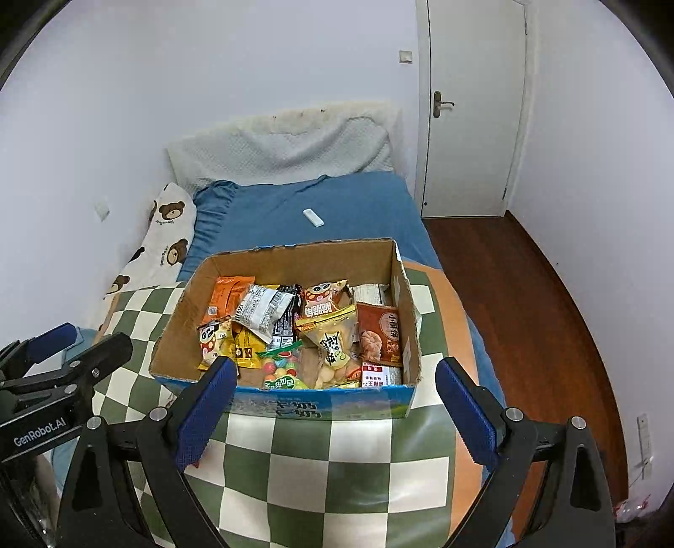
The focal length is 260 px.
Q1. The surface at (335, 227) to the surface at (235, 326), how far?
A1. 857 millimetres

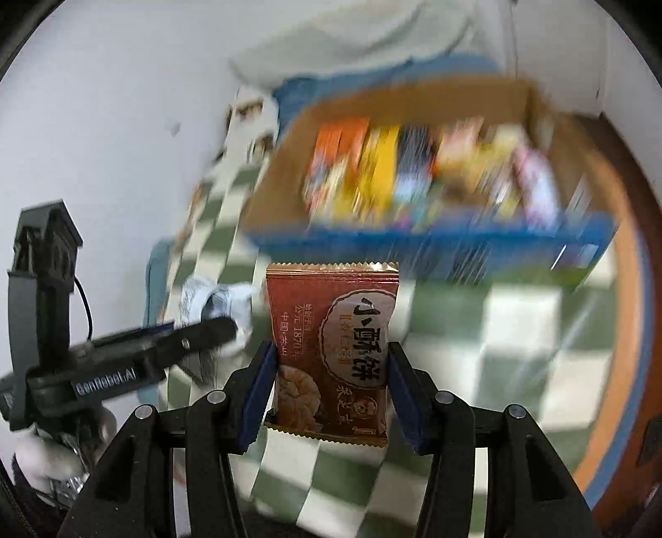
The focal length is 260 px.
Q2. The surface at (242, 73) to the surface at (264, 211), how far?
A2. 1632 millimetres

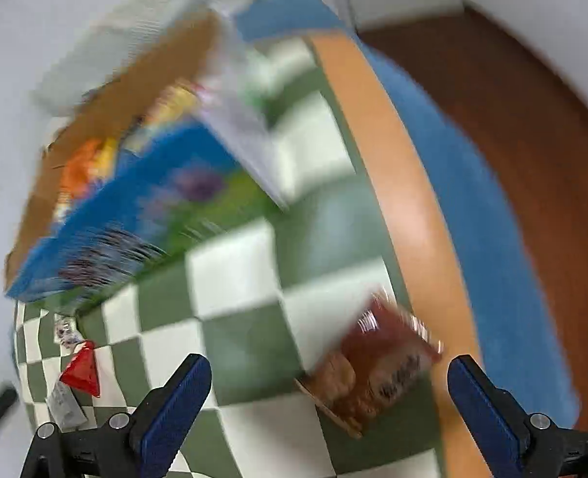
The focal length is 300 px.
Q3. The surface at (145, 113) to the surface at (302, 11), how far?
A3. 299 millimetres

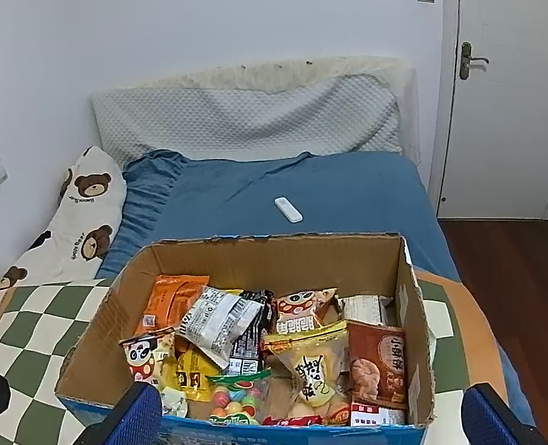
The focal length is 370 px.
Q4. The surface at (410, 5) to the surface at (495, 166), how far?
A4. 948 millimetres

